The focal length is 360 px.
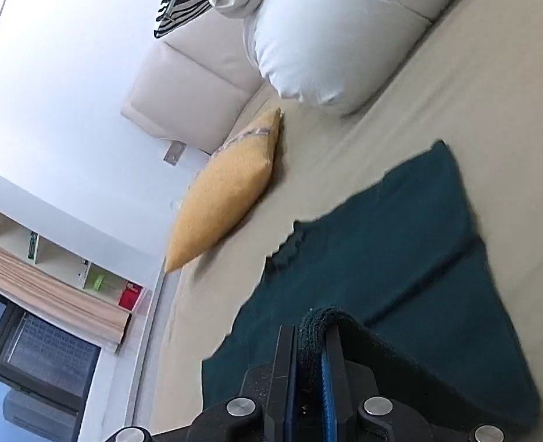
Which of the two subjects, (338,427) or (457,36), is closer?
(338,427)

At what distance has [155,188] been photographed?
2550 mm

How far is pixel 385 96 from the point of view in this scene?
57.0 cm

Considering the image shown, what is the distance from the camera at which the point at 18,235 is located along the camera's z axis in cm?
257.7

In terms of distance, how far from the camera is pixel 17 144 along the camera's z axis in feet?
7.283

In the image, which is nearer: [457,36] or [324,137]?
[457,36]

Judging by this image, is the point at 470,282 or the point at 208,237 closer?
the point at 470,282

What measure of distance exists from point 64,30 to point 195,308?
2.063 metres

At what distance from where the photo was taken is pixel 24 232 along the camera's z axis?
262.0 cm

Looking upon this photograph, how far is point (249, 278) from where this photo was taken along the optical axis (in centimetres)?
71.1

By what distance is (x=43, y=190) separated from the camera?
220.6 cm

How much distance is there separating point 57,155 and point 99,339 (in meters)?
1.502

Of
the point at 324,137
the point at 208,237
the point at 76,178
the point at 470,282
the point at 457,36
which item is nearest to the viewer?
the point at 470,282

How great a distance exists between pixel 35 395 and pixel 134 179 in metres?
1.871

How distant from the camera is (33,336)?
241.0 centimetres

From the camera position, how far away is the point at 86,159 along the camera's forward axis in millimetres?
2410

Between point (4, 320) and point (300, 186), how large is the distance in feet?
9.693

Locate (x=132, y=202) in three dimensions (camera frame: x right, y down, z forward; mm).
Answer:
(-1052, -150, 2578)

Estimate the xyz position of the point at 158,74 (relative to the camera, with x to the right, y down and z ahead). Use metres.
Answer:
(-0.701, -0.892, 2.000)

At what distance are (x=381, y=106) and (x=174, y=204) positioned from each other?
219.2cm

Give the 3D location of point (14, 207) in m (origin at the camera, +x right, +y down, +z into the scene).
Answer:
(-1.946, -0.138, 2.204)

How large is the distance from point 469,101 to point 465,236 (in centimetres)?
19.2

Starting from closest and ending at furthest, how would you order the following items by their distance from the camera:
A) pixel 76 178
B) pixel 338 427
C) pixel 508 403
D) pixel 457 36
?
pixel 338 427
pixel 508 403
pixel 457 36
pixel 76 178
